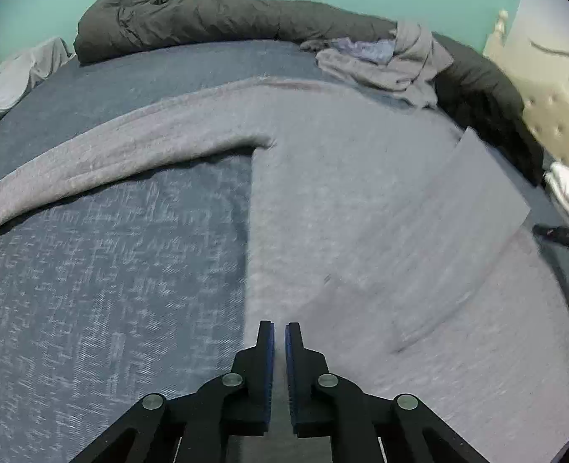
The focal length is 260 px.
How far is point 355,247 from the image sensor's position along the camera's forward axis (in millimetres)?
220

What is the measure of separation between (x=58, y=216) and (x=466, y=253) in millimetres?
446

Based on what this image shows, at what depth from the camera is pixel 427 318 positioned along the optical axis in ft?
0.613

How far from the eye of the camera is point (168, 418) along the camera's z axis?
0.182 ft

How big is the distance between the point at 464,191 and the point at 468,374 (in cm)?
26.0

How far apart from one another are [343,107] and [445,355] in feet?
1.217

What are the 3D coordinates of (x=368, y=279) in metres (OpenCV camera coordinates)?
(0.069, 0.038, 0.202)

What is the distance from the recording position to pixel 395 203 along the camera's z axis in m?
0.262

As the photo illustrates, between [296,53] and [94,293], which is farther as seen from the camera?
[296,53]

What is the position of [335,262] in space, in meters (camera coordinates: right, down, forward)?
(0.041, 0.025, 0.207)

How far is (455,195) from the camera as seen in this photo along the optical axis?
0.298 m

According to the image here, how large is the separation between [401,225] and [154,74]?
568 millimetres

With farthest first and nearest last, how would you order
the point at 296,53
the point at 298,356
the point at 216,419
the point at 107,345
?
the point at 296,53, the point at 107,345, the point at 298,356, the point at 216,419

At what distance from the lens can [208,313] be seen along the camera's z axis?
0.572 feet

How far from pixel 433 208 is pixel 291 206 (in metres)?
0.174

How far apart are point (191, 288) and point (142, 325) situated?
48mm

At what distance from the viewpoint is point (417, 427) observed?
0.049 meters

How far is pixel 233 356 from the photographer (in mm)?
159

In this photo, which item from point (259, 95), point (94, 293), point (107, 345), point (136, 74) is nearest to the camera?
point (107, 345)

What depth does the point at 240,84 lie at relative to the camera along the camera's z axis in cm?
36.7

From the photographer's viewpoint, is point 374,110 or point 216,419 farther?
point 374,110

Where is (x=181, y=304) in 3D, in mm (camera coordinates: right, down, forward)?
(-76, 53, 174)

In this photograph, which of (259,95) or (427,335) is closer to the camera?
(427,335)
